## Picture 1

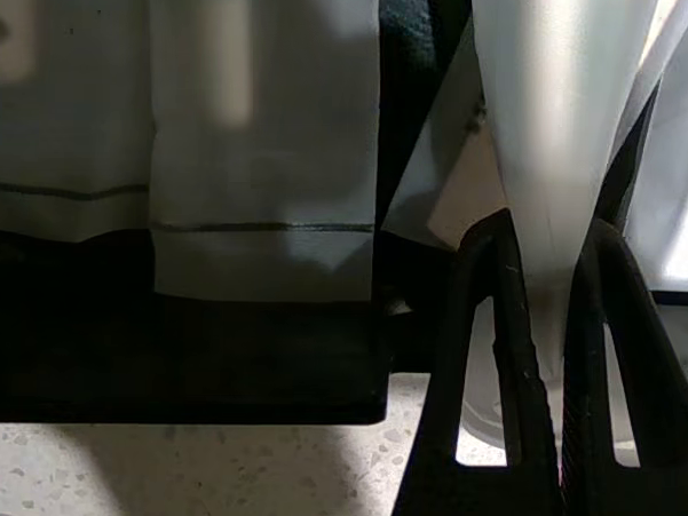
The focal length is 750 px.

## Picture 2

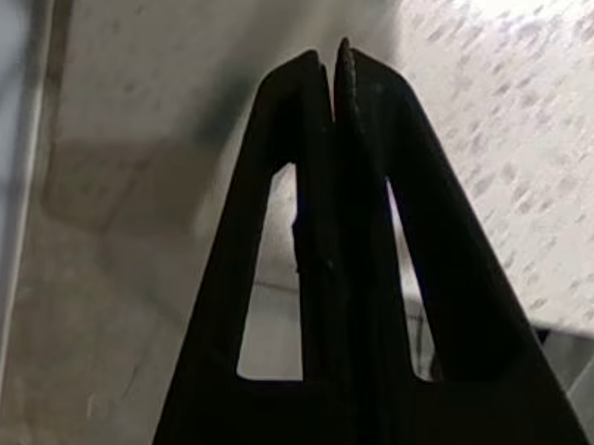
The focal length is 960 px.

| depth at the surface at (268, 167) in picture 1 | 14.2 cm |
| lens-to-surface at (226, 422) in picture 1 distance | 12.6 cm |
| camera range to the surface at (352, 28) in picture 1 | 13.2 cm |
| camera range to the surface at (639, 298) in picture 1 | 10.3 cm |
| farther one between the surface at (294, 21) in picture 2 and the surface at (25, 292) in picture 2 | the surface at (25, 292) in picture 2 |
